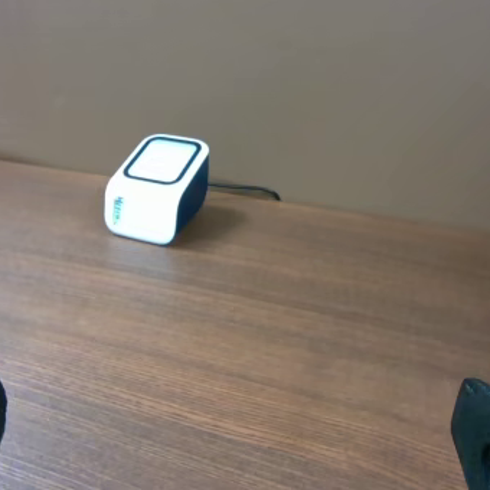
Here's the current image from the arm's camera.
Q: If the gripper moved a little to the right in this view, would it get closer to the white barcode scanner @ (157, 185)?
A: no
Q: If I pad the canvas so the white barcode scanner @ (157, 185) ends up centred, which side needs no padding, right or left?
A: right
